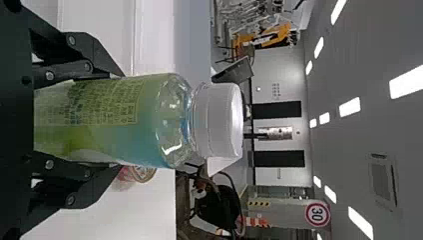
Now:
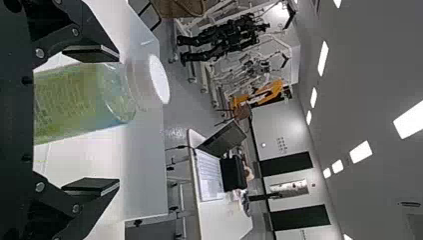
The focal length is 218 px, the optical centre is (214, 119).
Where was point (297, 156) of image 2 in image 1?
[289, 104]
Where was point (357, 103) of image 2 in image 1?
[361, 59]
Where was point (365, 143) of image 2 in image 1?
[356, 99]
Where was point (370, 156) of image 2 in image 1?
[357, 112]
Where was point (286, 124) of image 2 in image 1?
[285, 71]
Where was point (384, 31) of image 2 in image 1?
out of view
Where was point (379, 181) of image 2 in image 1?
[358, 135]
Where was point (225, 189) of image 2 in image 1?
hidden
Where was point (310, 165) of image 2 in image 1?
[299, 114]
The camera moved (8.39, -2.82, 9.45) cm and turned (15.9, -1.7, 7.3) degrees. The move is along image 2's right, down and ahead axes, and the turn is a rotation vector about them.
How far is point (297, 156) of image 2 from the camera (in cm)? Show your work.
Match in image 1: (289, 104)
Lens distortion: small
Without the rotation = (289, 104) rotated by (-15.9, 1.7, -7.3) degrees = (299, 155)
Disparity in x = 299 - 297 = 2 px, too small to triangulate
Depth ~ 645.4 cm
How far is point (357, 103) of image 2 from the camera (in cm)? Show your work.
Match in image 1: (361, 59)
Lens distortion: small
Without the rotation = (361, 59) rotated by (-15.9, 1.7, -7.3) degrees = (358, 102)
Disparity in x = 358 - 357 = 1 px, too small to triangulate
Depth ~ 378.0 cm
